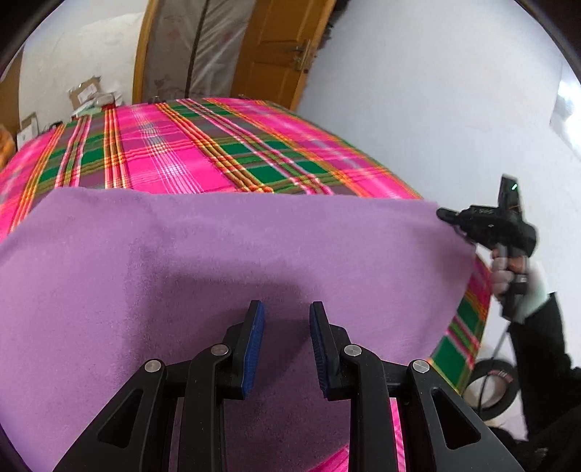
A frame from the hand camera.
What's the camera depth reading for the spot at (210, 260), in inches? ~5in
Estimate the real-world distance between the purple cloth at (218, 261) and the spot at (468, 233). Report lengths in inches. ~14in
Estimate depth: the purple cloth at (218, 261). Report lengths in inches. ~5in
